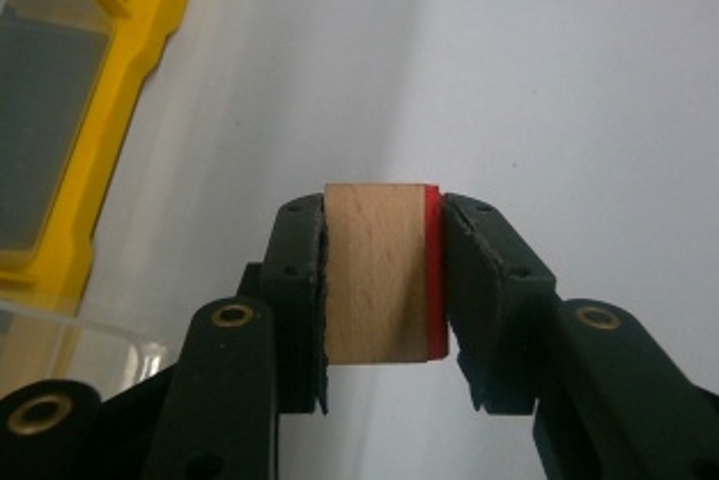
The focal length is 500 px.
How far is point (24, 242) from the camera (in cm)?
19.5
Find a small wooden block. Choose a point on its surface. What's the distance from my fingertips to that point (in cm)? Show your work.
Where the fingertips would meet: at (382, 237), depth ~ 11.4 cm
Small wooden block: at (384, 318), depth ~ 8.7 cm
Ahead = object depth - fingertip depth = 8.7 - 11.4 = -2.7 cm
Right of the fingertips ~ -0.2 cm
Down from the fingertips ~ 1.2 cm
Straight-line distance = sqrt(ahead**2 + right**2 + down**2) = sqrt((-2.7)**2 + (-0.2)**2 + 1.2**2) = 3.0 cm
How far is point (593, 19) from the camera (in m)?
0.232
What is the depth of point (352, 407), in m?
0.200
